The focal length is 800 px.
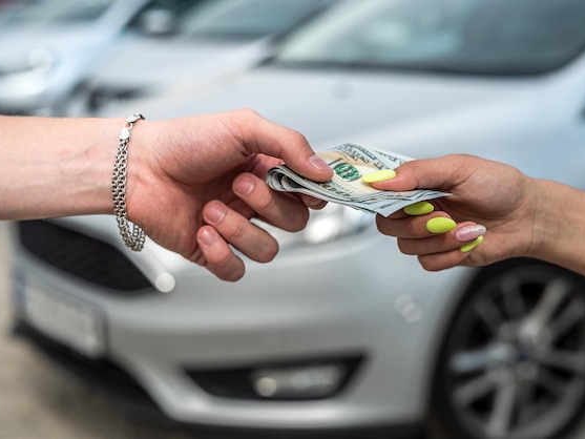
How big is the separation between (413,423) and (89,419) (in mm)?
1173

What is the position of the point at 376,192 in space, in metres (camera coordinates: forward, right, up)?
(1.31, 0.14, 0.04)

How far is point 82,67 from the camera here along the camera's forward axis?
5819 mm

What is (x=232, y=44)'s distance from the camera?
4.21 metres

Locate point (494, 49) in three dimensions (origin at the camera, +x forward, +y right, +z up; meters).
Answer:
(2.90, 0.73, 0.61)

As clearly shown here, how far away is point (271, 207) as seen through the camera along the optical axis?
4.92 ft

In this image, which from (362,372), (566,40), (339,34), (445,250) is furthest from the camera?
(339,34)

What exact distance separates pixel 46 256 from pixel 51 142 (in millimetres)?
1219

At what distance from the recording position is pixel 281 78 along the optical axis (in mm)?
3019

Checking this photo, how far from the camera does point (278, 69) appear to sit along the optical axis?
10.3ft

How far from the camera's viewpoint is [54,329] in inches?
101

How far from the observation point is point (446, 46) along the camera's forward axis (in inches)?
119

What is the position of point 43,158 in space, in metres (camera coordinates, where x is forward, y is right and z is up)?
(1.49, -0.46, 0.11)

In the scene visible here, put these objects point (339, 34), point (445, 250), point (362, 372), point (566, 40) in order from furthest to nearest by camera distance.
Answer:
1. point (339, 34)
2. point (566, 40)
3. point (362, 372)
4. point (445, 250)

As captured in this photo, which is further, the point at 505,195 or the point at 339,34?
the point at 339,34

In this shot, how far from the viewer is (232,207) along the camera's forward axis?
1606mm

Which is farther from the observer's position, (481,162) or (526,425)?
(526,425)

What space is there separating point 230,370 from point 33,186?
100cm

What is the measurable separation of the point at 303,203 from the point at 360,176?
0.19 meters

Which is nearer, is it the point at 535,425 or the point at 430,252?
the point at 430,252

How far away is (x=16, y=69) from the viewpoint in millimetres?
5951

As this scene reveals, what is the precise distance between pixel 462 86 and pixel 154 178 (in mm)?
1479

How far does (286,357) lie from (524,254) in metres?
0.91
